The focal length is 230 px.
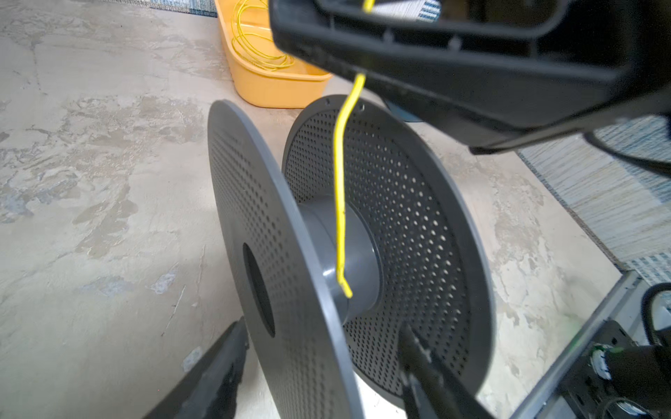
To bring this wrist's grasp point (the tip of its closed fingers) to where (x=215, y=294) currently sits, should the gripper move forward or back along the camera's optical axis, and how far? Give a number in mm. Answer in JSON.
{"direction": "forward", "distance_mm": 131}

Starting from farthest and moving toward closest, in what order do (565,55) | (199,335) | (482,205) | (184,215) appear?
1. (482,205)
2. (184,215)
3. (199,335)
4. (565,55)

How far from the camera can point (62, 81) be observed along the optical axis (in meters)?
0.29

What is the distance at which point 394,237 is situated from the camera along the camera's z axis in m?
0.12

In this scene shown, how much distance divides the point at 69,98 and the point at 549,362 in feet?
2.21

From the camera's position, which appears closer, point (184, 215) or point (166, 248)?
point (166, 248)

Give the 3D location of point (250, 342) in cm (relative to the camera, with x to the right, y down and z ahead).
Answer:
(-6.6, 12.0, 21.4)

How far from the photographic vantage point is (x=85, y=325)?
0.19 m

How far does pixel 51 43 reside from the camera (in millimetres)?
310

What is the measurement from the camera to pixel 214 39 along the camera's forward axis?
0.42 m

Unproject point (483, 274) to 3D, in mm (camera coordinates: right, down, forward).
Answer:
(61, 25, 88)

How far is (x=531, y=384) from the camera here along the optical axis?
0.28 metres

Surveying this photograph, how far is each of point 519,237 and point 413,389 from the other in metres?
0.46

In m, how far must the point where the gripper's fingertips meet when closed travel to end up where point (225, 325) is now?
0.16

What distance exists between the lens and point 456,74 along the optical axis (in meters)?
0.06

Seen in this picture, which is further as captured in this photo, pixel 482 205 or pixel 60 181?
pixel 482 205

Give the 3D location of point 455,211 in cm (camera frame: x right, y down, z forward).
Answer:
(5.2, 0.3, 9.2)

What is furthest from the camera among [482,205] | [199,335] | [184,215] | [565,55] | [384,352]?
[482,205]

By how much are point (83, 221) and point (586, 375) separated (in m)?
0.60

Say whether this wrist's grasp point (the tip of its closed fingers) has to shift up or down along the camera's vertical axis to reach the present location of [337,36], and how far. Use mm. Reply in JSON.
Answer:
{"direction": "up", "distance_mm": 90}

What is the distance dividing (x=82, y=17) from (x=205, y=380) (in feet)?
1.74

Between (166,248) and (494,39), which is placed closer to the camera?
(494,39)

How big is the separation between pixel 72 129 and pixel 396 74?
0.36 m

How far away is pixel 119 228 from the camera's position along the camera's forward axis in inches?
8.94

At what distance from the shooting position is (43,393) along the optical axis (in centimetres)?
16.2

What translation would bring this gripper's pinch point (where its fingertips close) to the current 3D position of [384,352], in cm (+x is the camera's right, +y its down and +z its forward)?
(3.7, 3.1, 4.2)

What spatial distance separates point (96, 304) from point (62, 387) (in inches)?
2.04
